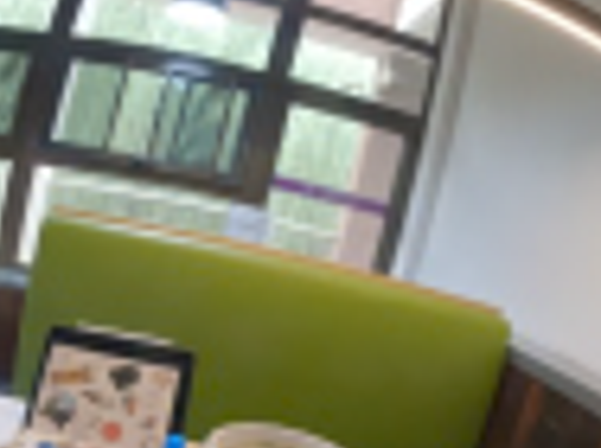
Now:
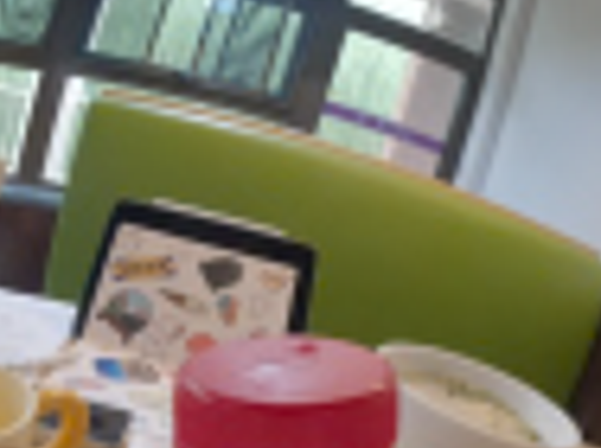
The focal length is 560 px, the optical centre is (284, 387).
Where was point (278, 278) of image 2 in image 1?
[165, 378]
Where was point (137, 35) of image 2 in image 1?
[97, 123]
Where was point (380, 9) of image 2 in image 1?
[320, 81]
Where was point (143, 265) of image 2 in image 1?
[70, 374]
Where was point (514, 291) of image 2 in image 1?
[412, 355]
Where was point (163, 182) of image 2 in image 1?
[104, 286]
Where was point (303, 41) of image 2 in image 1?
[249, 120]
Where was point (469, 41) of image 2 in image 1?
[408, 105]
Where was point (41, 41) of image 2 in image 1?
[9, 132]
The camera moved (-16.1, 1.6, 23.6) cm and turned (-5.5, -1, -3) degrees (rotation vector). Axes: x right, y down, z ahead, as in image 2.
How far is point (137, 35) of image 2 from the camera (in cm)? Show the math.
Match in image 1: (97, 123)
Lens distortion: too large to triangulate
Estimated depth: about 234.9 cm
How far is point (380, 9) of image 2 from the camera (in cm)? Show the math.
Match in image 1: (320, 81)
Lens distortion: too large to triangulate
Estimated depth: about 246.9 cm
